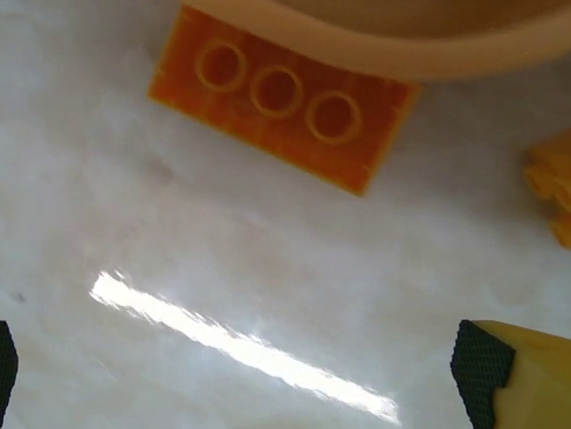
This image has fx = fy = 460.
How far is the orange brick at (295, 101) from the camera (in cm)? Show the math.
Physical size ≈ 6.3 cm
Endpoints: (165, 48), (391, 141)
Size in the image = √((391 − 165)² + (141 − 48)²) = 244 px
Distance from the camera = focal length × physical size / size in the image = 460 × 6.3 / 244 = 11.9 cm
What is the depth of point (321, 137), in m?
0.118
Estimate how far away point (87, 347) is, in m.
0.164
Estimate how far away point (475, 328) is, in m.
0.086
